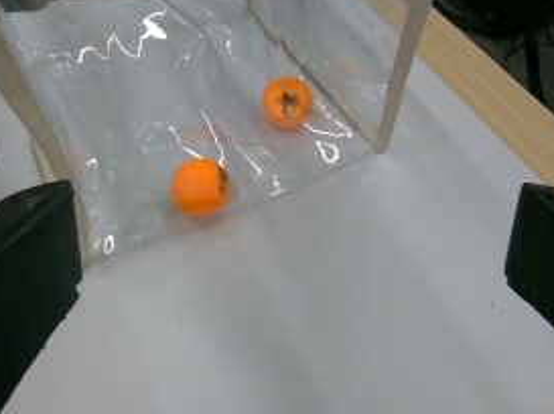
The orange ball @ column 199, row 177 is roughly 3.9 centimetres across.
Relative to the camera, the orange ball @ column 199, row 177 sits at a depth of 29.0 centimetres.
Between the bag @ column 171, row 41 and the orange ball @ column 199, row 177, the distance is 16.6 centimetres.
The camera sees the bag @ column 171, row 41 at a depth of 39.7 centimetres.
